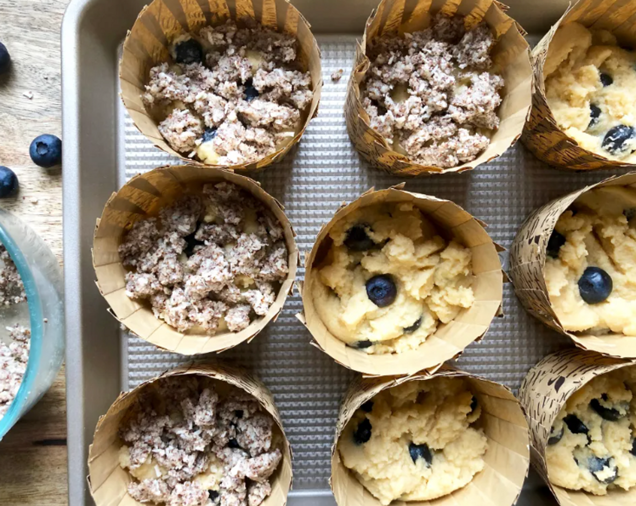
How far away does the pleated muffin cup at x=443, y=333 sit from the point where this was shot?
26.8 cm

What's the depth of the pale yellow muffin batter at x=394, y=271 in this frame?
26.8 cm

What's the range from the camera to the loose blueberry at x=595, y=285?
27.1 cm

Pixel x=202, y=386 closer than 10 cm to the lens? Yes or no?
No

